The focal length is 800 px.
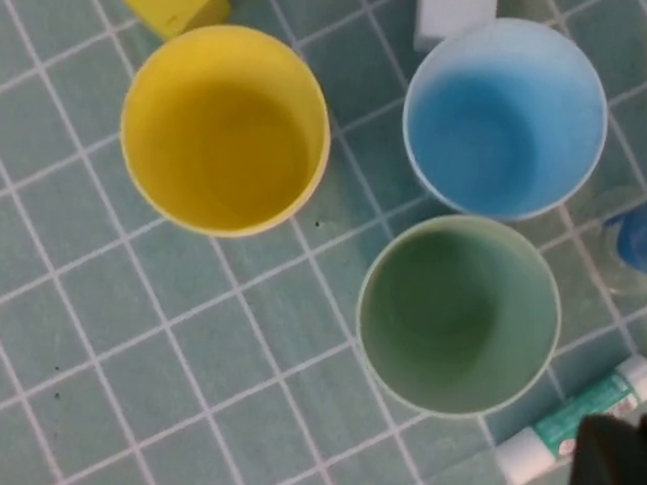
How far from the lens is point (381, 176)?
1.269ft

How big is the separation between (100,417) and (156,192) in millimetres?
137

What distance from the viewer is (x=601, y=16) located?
0.390 metres

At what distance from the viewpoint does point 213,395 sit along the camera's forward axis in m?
0.384

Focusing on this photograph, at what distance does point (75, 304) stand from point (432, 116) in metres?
0.192

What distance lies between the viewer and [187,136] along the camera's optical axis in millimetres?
352

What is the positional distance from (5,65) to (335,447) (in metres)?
0.244

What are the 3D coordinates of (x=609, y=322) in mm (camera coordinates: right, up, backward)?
(135, -38, -384)

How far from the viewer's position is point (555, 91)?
347 millimetres

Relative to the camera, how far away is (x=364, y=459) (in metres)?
0.383

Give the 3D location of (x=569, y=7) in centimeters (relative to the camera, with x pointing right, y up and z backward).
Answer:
(11.7, 11.2, -39.0)

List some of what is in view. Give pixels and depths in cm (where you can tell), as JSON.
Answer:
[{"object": "glue stick", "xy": [575, 417]}, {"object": "green cup", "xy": [459, 311], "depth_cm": 37.6}, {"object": "light blue cup", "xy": [506, 116], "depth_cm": 37.6}]

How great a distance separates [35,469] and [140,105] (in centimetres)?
19.5

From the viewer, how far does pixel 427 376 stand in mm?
352

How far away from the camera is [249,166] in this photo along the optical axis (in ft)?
1.214
